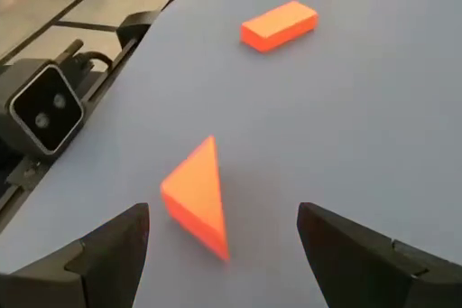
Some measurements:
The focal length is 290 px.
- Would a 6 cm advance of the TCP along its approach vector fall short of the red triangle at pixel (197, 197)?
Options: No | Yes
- No
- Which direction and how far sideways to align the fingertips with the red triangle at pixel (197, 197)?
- Left 1.0 cm.
